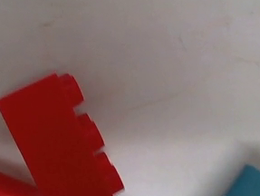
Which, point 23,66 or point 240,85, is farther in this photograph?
point 240,85

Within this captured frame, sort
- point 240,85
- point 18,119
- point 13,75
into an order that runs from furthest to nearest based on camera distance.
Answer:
point 240,85
point 13,75
point 18,119

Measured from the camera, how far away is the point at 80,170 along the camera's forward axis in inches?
4.20

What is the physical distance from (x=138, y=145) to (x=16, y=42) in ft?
0.202

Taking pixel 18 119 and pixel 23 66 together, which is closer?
pixel 18 119

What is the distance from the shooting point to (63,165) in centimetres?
10.5

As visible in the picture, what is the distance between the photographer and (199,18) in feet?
0.470

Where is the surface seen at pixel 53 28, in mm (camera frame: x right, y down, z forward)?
(-28, -26, 130)

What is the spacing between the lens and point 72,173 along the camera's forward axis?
10.6 centimetres

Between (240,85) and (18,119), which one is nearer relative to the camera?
(18,119)

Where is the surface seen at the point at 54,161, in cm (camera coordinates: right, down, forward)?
(-2.2, 1.9, 10.4)

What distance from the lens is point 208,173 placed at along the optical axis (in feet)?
0.501

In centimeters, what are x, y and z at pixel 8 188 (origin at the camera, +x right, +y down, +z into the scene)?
(-4.2, 3.1, 12.0)

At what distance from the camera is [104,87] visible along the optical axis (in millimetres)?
137

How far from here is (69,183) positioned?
0.348 feet

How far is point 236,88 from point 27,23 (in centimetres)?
8.7

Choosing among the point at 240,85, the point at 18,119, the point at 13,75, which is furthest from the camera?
the point at 240,85

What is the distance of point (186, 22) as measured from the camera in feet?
0.467

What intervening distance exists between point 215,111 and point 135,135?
1.37 inches

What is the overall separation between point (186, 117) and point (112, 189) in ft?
0.164

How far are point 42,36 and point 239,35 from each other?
7.9cm

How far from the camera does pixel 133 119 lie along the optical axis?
0.142 meters

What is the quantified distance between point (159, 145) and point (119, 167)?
19mm
